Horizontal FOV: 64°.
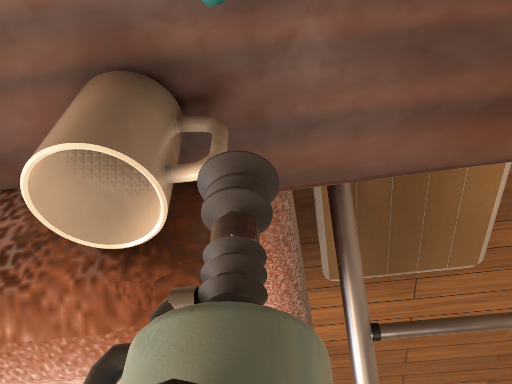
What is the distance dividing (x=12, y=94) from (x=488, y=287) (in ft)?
5.931

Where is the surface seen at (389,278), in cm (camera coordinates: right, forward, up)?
(52.4, 161.5, -34.0)

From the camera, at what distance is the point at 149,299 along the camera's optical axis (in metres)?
0.278

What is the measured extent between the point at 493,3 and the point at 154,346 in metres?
0.292

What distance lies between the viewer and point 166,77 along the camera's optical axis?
29.3cm

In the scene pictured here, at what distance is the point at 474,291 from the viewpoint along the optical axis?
1.670 metres

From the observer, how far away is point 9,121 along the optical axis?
31.7 centimetres

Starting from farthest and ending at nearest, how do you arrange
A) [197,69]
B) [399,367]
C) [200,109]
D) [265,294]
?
[399,367]
[200,109]
[197,69]
[265,294]

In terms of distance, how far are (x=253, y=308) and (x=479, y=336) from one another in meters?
2.199

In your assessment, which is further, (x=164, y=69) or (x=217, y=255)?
(x=164, y=69)

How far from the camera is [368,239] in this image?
1258 millimetres

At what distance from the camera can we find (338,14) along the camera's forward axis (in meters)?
0.264

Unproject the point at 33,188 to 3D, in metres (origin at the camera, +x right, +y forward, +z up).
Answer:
(-0.132, 0.244, 0.002)

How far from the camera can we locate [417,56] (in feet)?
0.926

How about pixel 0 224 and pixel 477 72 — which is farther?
pixel 0 224

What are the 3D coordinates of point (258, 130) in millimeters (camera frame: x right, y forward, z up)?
(2, 322, 48)

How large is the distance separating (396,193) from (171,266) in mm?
956

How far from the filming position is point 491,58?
28.3 cm

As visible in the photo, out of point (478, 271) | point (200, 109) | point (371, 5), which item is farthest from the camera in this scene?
point (478, 271)

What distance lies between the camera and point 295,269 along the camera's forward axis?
2.181ft

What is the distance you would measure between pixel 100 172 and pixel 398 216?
1.034 metres

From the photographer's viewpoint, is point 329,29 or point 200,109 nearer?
point 329,29

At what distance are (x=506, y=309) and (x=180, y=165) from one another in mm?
1944
